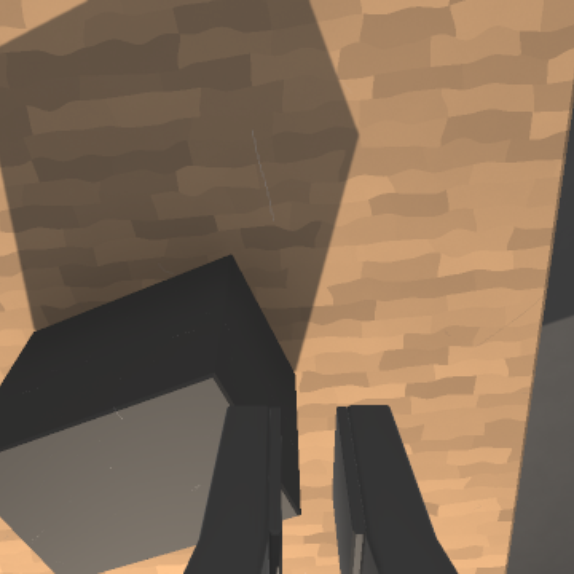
Which direction and how far sideways to align the fingertips with point (238,165), in cm? Reply in plain English. I'd say 1.9 cm to the left.
Distance and direction, both horizontal and vertical, from the gripper's aim to point (188,66), in cm? Reply in plain English. Roughly 3.4 cm to the left and 4.8 cm up.
Distance the end effector must still advance to draw even with the block, in cm? Reply in plain English. About 4.8 cm, forward only.
In gripper-forward terms, how far away is point (238,165) from the tips, in cm? Reply in plain English. Looks like 12.1 cm.
left or right for the block
Reply in plain English. Left, as far as I can tell.
Going 6 cm along the direction the fingers point: short of point (188,66) still? Yes or no? Yes
